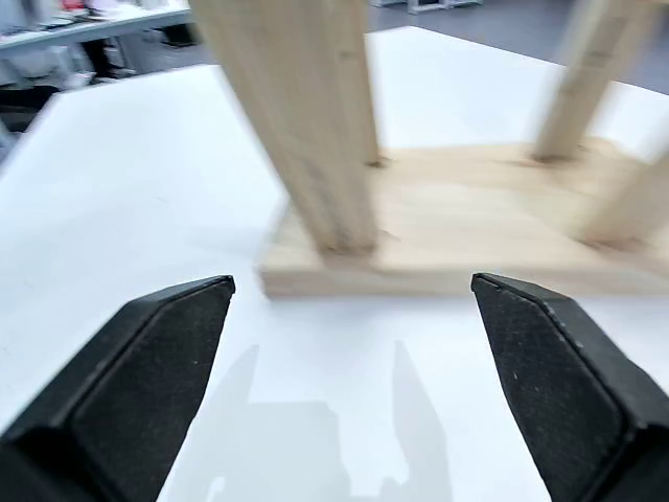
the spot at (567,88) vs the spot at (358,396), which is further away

spot at (567,88)

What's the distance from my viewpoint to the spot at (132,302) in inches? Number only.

2.8

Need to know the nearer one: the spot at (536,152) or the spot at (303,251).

spot at (303,251)

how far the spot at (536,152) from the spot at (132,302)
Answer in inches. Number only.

10.9

